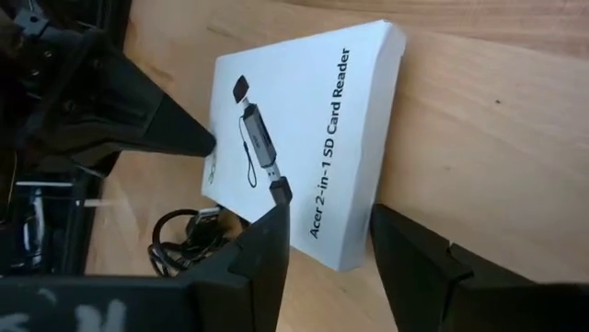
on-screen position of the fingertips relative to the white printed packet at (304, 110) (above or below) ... Below.
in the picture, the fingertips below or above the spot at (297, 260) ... Above.
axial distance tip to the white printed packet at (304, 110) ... 1.5 centimeters.
